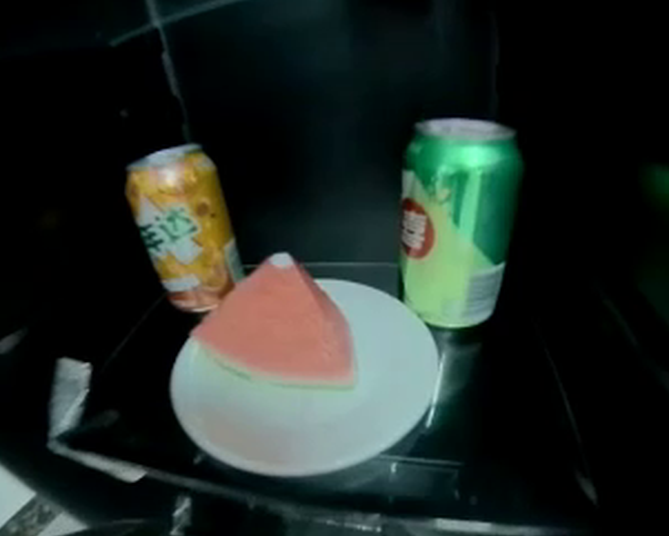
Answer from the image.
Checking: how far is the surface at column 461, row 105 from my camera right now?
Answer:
286 mm
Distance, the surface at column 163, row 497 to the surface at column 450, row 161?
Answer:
330 mm
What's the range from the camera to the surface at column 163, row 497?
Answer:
224 mm
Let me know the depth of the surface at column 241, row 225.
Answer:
355 mm
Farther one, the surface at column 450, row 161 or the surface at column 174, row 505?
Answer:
The surface at column 174, row 505
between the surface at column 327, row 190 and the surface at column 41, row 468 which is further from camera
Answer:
The surface at column 327, row 190
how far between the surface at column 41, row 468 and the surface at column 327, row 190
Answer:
321 mm
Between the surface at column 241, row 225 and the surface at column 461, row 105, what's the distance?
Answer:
235 mm
